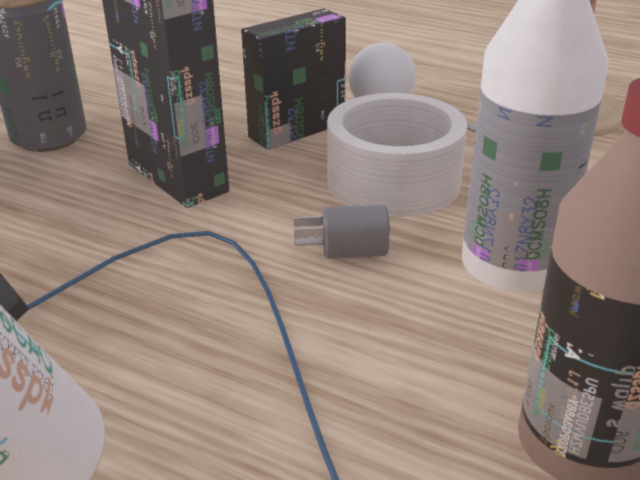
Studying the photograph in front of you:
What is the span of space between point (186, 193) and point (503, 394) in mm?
256

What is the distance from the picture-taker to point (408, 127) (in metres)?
0.59

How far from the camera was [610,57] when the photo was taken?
769mm

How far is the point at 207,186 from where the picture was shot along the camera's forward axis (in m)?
0.55

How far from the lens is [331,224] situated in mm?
472

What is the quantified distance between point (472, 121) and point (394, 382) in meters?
0.32

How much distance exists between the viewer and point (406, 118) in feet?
1.92

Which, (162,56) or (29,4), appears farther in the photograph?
(29,4)

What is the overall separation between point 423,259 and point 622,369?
0.645ft

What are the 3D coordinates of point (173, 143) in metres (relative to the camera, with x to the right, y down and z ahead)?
(-0.097, -0.064, 0.521)

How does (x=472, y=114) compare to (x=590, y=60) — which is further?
(x=472, y=114)

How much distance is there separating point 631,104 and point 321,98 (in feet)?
1.22

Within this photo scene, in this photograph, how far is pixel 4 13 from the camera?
0.55m

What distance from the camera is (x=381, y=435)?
14.67 inches

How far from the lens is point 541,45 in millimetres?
388

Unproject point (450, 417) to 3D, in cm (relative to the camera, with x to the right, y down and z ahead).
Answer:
(6.3, 8.6, 38.2)

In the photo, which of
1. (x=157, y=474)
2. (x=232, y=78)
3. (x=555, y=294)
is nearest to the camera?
(x=555, y=294)
